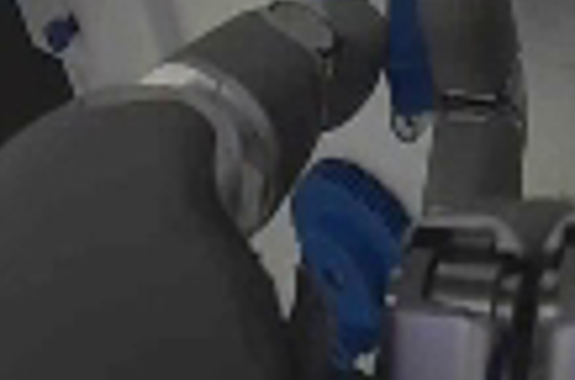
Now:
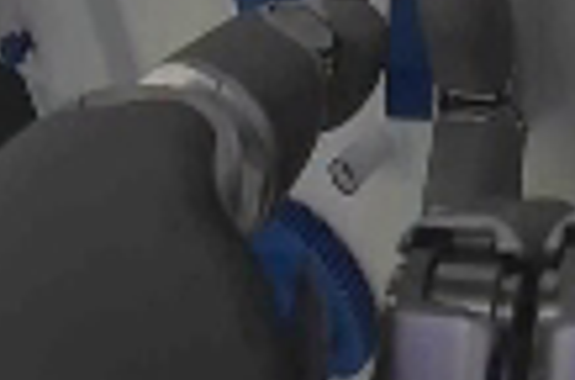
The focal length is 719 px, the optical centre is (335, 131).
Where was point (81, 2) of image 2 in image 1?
out of view
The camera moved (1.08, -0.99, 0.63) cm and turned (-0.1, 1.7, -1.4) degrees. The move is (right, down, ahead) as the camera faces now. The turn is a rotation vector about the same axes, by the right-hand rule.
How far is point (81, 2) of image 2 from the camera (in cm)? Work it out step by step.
Match in image 1: out of view, so can't triangulate
Depth ~ 25.7 cm
